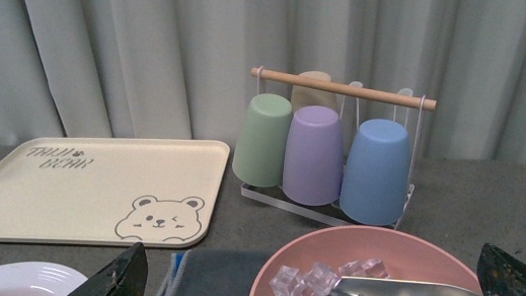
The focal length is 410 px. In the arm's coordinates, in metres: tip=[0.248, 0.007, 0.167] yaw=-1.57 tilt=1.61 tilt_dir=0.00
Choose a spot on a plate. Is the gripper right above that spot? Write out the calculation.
Plate: pixel (17, 290)
Where the gripper would land: below the image
Error right in the image ≈ -0.287 m
Error up in the image ≈ 0.235 m
Image right, in the arm's axes = (cos(yaw), sin(yaw)) = (cos(-1.57), sin(-1.57)) = (0.001, -1.000)
Image up, in the arm's axes = (-sin(yaw), cos(yaw)) = (1.000, 0.001)
Move = error right × image right + error up × image up = -0.287 × (0.001, -1.000) + 0.235 × (1.000, 0.001) = (0.235, 0.287) m
New position = tip + move = (0.248, 0.007) + (0.235, 0.287) = (0.483, 0.294) m
Length of the move = √(0.235² + 0.287²) = 0.371 m
Lined up (within 0.02 m)? 0.371 ≥ 0.02, so no
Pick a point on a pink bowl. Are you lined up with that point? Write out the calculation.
Pink bowl: pixel (410, 259)
Where the gripper would land: below the image
Error right in the image ≈ 0.119 m
Error up in the image ≈ 0.221 m
Image right, in the arm's axes = (cos(yaw), sin(yaw)) = (cos(-1.57), sin(-1.57)) = (0.001, -1.000)
Image up, in the arm's axes = (-sin(yaw), cos(yaw)) = (1.000, 0.001)
Move = error right × image right + error up × image up = 0.119 × (0.001, -1.000) + 0.221 × (1.000, 0.001) = (0.221, -0.119) m
New position = tip + move = (0.248, 0.007) + (0.221, -0.119) = (0.469, -0.112) m
Length of the move = √(0.221² + (-0.119)²) = 0.251 m
Lined up (within 0.02 m)? 0.251 ≥ 0.02, so no
